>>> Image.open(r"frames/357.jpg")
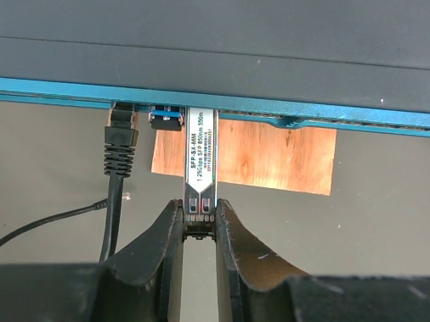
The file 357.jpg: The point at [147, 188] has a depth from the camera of 41.4 centimetres.
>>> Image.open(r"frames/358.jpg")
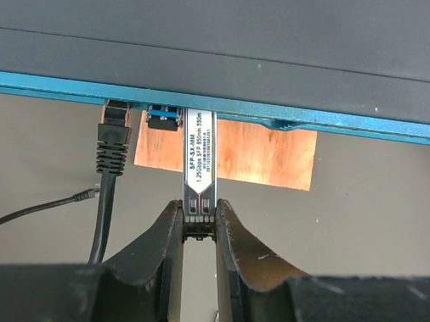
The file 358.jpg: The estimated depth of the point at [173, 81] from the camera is 12.2 centimetres.
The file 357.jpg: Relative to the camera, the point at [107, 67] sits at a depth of 12.4 centimetres.
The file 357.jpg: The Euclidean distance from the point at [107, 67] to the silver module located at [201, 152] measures 4.9 centimetres.
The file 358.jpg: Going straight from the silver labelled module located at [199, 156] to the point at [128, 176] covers 29.2 centimetres.
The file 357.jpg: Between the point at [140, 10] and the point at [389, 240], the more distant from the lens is the point at [389, 240].
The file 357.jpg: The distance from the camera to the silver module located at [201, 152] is 13.5 centimetres.
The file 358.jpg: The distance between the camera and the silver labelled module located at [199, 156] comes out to 13.5 centimetres.
